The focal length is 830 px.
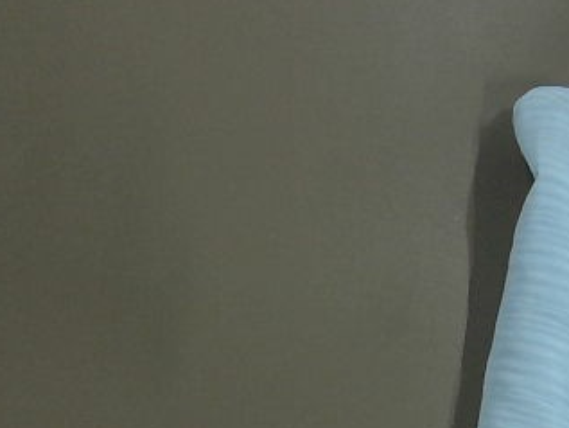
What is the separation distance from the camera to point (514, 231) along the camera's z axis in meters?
0.334

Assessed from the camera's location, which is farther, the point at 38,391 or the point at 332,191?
the point at 332,191

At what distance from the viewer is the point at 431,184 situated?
1.087 feet

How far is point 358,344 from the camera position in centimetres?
30.2

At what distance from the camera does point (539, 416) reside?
30.4 cm

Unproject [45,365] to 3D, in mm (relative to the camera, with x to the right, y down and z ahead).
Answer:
(-77, 49, 275)

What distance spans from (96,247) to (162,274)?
24 mm

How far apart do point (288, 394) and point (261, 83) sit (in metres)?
0.119

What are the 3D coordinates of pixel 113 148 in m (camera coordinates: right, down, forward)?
(-0.060, -0.023, 0.305)

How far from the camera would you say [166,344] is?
286 mm

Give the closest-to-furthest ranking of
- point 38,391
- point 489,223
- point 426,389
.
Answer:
point 38,391 < point 426,389 < point 489,223

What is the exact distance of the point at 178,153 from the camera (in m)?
0.309

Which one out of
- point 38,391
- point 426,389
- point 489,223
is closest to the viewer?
point 38,391

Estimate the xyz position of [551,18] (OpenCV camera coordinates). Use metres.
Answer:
(0.119, -0.087, 0.372)

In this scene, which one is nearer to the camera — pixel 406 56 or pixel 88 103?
pixel 88 103

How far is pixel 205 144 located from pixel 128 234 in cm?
4.5

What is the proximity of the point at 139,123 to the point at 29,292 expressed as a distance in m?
0.072

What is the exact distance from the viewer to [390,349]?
304 mm

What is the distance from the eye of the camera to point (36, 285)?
283 millimetres

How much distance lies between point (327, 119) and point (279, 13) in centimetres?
4.7

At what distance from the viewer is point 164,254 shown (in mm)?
296

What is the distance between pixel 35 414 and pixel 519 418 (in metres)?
0.171

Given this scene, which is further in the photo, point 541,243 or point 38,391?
point 541,243
